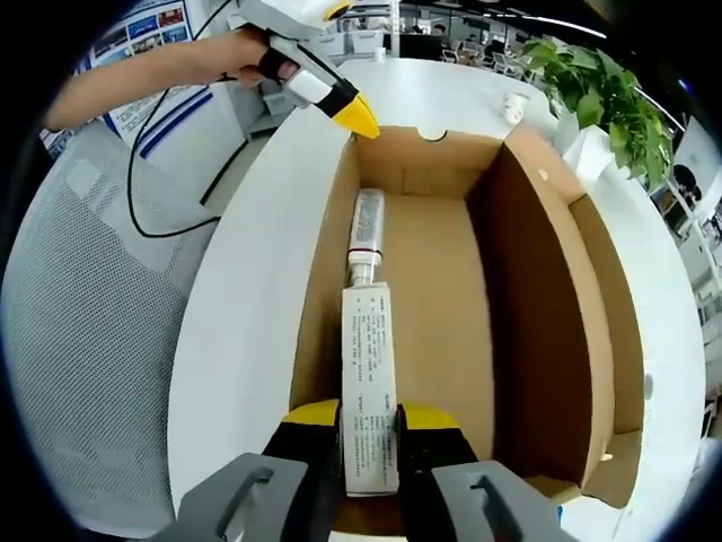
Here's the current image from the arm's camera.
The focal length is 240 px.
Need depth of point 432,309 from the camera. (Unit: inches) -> About 7.8 inches.
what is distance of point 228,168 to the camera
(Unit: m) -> About 1.642 metres.
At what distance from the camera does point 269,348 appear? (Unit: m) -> About 0.192 metres.
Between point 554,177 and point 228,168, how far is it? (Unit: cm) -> About 228.3 centimetres.
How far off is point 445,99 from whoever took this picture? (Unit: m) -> About 0.437 metres.
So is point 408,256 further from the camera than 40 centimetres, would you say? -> No.
